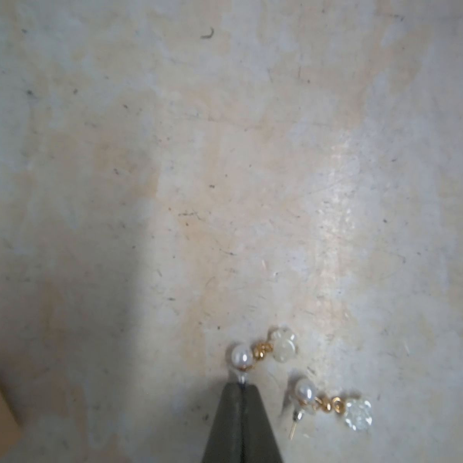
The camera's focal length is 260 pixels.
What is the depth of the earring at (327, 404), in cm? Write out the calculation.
Actual size ~ 2.7 cm
Edge pixels: (294, 408), (365, 400)
Size in the image = sqrt((365 - 294)**2 + (408 - 400)**2) = 71 px
Distance = focal length * actual size / size in the image = 260 * 2.7 / 71 = 9.9 cm
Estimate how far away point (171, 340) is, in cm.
9.3
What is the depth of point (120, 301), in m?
0.09
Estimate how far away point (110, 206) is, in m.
0.09
